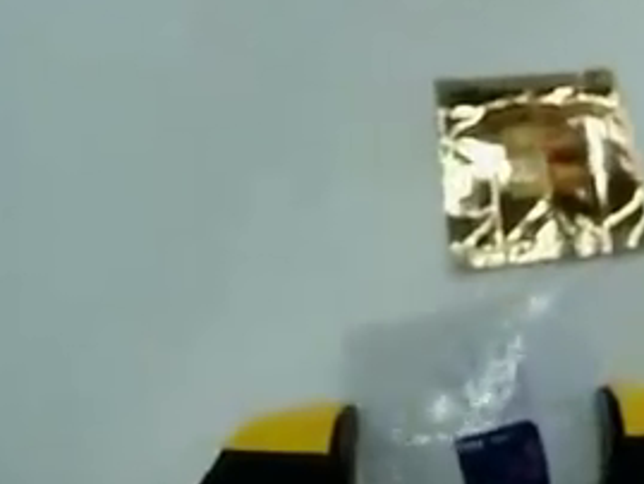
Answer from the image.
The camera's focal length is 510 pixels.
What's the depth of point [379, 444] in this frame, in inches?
5.0

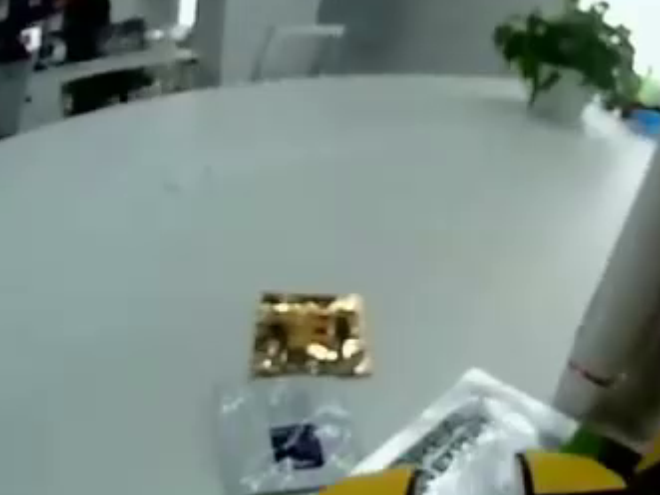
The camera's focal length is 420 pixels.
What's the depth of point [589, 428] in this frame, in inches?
6.4

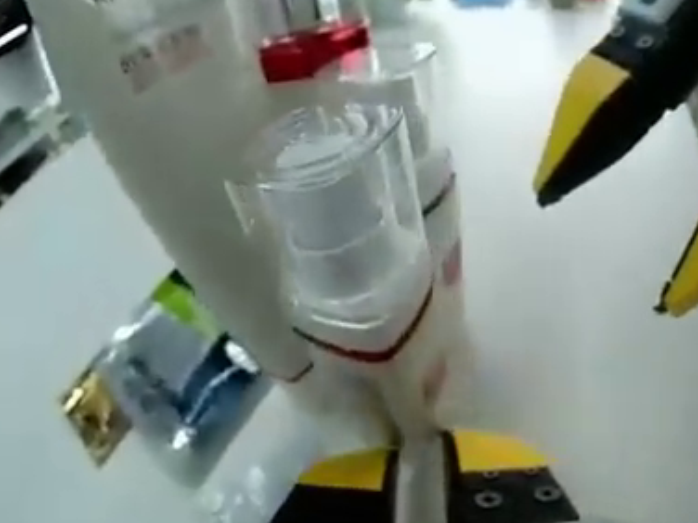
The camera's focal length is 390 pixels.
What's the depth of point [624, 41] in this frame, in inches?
3.3

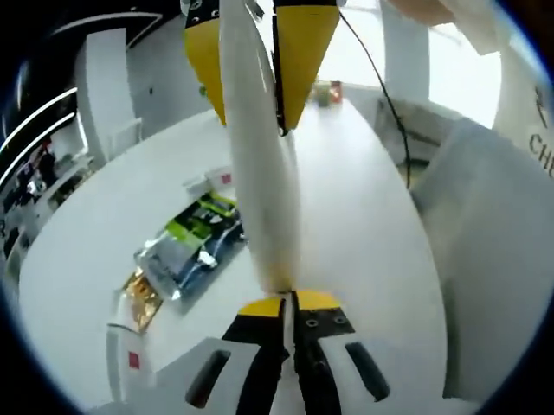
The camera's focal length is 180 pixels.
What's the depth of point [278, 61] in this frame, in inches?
1.7

